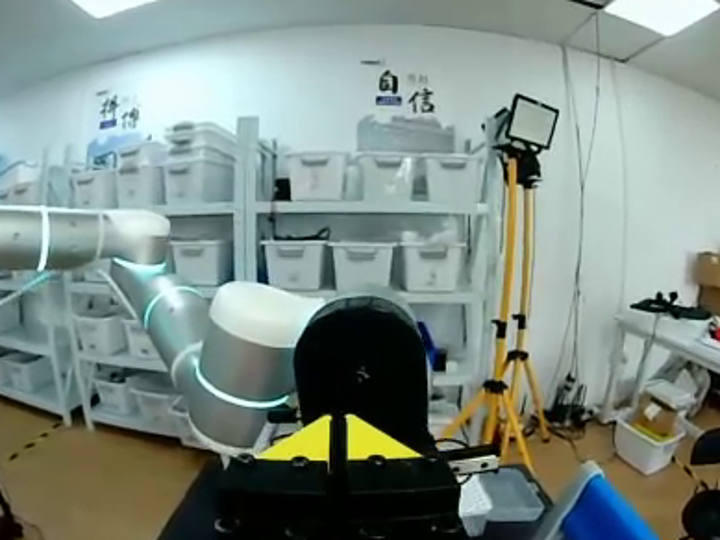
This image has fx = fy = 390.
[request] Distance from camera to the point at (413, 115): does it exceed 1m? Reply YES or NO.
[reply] YES
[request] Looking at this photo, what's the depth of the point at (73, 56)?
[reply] ~204.5cm
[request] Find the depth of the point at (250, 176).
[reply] ~178.6cm
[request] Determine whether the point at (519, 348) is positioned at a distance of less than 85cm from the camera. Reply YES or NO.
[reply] NO
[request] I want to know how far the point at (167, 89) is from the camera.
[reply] ~226.7cm
